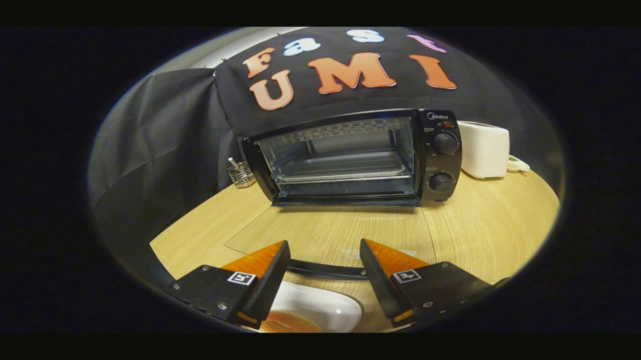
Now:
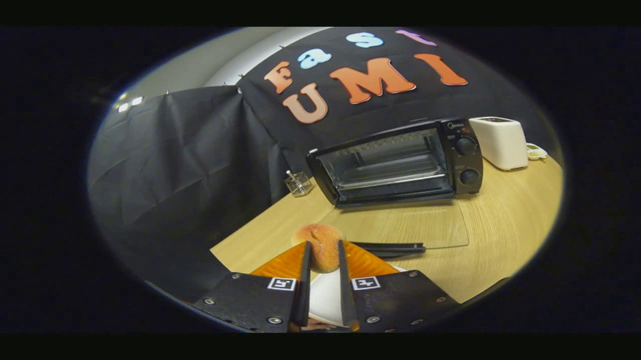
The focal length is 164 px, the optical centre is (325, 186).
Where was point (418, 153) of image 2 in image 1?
[381, 149]
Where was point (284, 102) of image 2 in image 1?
[252, 87]
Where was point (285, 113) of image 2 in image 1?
[248, 98]
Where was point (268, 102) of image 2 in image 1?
[236, 86]
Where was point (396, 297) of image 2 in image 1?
on the gripper
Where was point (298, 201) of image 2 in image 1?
[239, 193]
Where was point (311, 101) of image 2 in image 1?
[278, 88]
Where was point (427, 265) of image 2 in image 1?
hidden
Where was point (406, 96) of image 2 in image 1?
[382, 92]
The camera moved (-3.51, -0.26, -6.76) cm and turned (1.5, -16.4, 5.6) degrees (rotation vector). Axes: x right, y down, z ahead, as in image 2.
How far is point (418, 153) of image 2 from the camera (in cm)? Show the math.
Same point in image 1: (381, 149)
Lens distortion: too large to triangulate
Depth by eye ≈ 43.5 cm
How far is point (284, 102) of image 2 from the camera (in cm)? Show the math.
Same point in image 1: (252, 87)
Lens distortion: too large to triangulate
Depth by eye ≈ 100.9 cm
